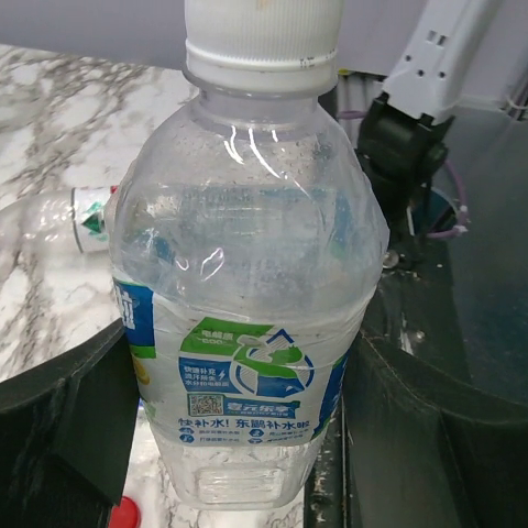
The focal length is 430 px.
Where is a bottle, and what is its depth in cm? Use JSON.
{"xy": [57, 220], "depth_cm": 40.6}
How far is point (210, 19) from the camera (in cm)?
7.7
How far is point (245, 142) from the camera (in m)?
0.09
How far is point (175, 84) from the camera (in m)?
0.66
